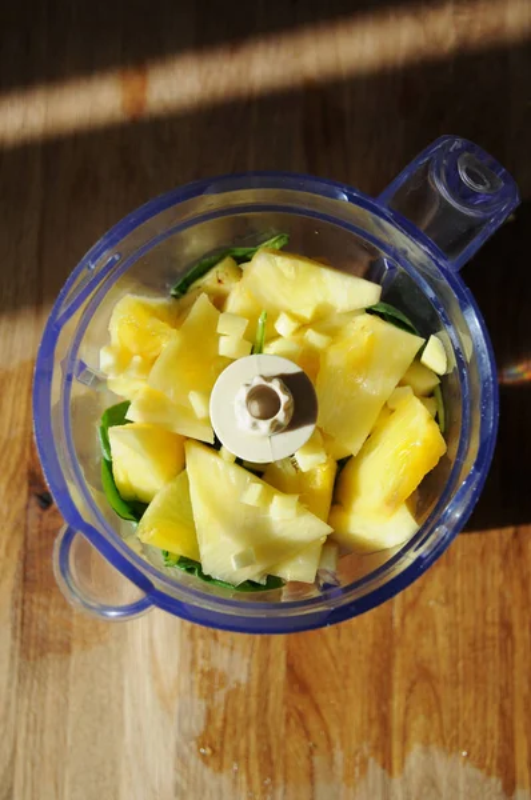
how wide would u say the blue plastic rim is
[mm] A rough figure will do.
175
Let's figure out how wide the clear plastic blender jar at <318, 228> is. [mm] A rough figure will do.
180
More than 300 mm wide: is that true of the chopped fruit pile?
No
